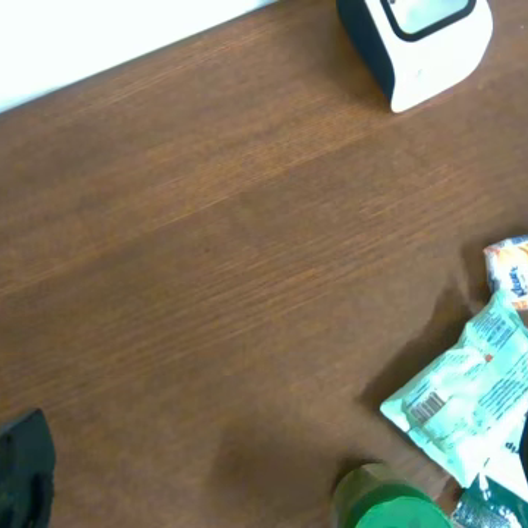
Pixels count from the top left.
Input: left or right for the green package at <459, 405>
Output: Right
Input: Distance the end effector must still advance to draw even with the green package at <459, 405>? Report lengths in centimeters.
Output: 19.1 cm
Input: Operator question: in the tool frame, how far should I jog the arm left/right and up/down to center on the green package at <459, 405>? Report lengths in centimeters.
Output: Right: 12.1 cm, then down: 16.7 cm
